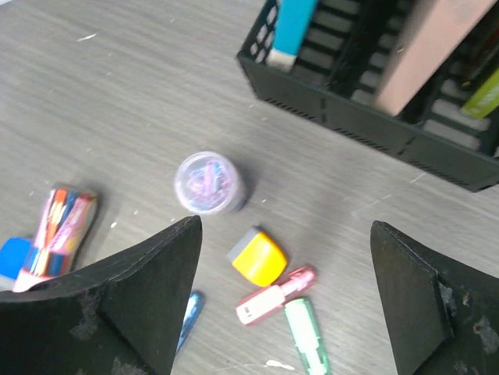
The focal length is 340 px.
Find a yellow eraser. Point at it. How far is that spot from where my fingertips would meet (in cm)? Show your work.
Where the fingertips would meet: pixel (283, 226), depth ≈ 14.9 cm
Yellow eraser: pixel (257, 258), depth ≈ 33.0 cm
Forward = object depth - fingertip depth = 33.0 - 14.9 = 18.1 cm
Right of the fingertips ≈ -2.9 cm
Down from the fingertips ≈ 5.1 cm
Total distance = √(forward² + right² + down²) = √(18.1² + (-2.9)² + 5.1²) = 19.0 cm
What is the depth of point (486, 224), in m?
0.332
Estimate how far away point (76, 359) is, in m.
0.065
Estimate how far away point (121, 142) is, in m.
0.393
